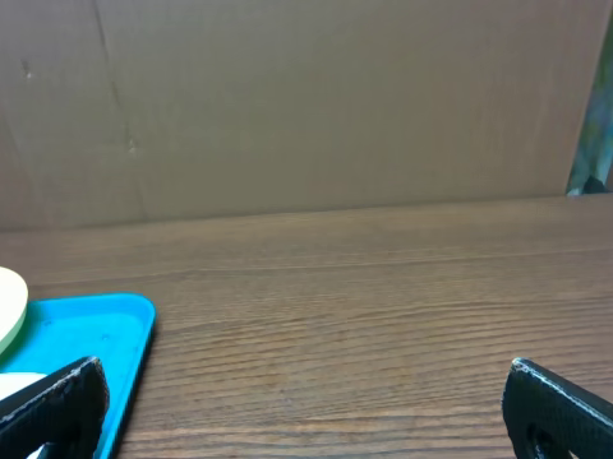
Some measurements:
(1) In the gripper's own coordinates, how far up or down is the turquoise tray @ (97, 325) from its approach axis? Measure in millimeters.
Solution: The gripper should go 183 millimeters down.
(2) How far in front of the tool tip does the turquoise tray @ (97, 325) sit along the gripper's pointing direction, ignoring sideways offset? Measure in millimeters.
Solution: About 254 millimeters.
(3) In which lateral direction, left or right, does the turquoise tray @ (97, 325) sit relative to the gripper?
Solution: Easy: left.
